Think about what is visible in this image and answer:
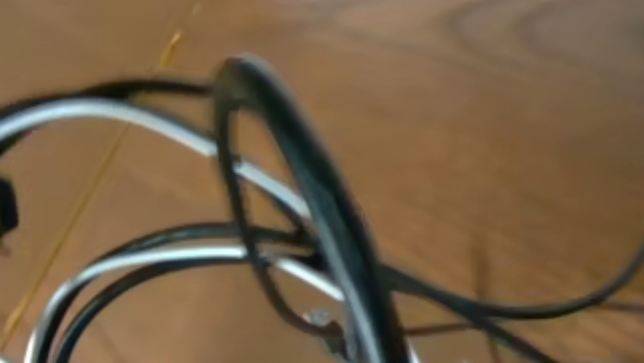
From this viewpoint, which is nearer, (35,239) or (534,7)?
(534,7)

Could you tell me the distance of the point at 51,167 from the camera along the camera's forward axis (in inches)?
37.77

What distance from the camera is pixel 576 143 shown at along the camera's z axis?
17.89 inches

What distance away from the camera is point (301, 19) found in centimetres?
79.6

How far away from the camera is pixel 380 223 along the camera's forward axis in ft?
1.821

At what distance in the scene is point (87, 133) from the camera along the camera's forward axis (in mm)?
978

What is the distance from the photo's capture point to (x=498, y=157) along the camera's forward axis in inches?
19.57

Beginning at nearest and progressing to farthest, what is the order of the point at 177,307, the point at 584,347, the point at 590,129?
the point at 584,347 < the point at 590,129 < the point at 177,307

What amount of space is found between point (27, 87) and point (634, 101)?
2.553 ft

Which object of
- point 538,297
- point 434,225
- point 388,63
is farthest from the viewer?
point 388,63

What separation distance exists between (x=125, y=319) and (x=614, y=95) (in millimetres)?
583

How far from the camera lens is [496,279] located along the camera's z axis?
0.449 meters

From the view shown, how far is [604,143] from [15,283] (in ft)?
2.719

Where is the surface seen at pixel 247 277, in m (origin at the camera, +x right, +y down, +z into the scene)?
(-0.070, 0.095, 0.647)

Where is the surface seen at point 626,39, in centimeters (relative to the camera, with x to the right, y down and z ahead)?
(22.6, -10.6, 46.4)

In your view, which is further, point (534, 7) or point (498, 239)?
point (534, 7)

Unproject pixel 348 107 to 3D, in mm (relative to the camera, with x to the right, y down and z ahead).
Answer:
(28, -73, 660)

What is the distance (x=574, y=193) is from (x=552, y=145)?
48 mm

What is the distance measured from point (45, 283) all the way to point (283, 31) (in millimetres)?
491

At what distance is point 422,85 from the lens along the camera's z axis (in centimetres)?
59.7

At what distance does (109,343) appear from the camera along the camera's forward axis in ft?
2.528

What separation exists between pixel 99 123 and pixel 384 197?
565mm

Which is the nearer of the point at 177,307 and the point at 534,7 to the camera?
the point at 534,7
